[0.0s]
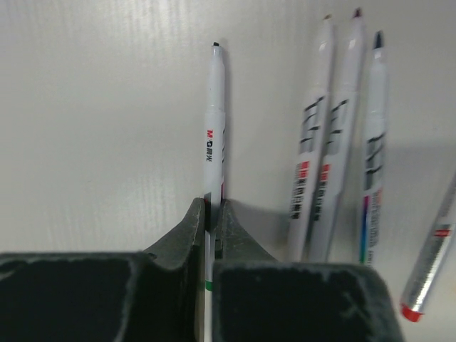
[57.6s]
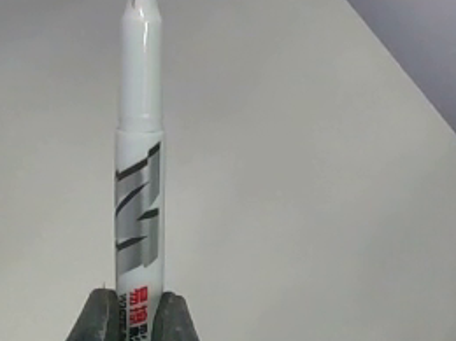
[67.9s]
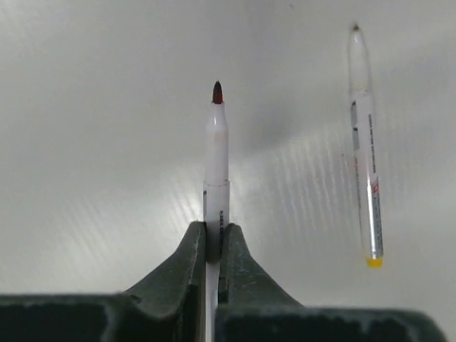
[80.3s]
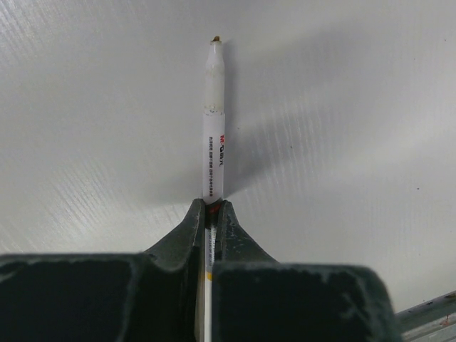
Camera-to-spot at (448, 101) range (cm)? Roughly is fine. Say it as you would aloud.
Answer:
sixteen centimetres
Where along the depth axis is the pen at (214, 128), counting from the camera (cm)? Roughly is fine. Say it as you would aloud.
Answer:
thirteen centimetres
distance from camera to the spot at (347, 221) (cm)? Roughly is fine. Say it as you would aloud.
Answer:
eighteen centimetres
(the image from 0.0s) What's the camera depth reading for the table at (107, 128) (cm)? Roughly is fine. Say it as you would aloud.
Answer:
fifteen centimetres
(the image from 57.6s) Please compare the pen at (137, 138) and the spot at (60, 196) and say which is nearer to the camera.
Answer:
the pen at (137, 138)
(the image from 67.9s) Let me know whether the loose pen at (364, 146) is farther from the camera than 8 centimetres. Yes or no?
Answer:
yes
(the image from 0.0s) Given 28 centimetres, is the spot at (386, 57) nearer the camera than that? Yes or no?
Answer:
yes
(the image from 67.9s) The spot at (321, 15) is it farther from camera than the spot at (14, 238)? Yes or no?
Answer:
no
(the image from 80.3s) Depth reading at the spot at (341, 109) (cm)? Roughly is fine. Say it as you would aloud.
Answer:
fifteen centimetres
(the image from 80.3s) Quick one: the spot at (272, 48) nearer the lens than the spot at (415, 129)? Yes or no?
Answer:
yes
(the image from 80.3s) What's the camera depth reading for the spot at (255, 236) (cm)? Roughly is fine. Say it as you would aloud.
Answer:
seventeen centimetres
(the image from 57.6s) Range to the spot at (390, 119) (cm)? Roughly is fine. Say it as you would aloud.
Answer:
fifty-seven centimetres
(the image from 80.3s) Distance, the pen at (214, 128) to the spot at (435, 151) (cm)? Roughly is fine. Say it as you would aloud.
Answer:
fifteen centimetres
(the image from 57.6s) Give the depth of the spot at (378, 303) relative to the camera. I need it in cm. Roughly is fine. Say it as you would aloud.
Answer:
forty-seven centimetres
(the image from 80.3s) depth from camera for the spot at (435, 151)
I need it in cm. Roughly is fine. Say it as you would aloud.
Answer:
seventeen centimetres
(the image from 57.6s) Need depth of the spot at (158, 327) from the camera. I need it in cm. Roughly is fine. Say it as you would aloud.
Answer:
twelve centimetres
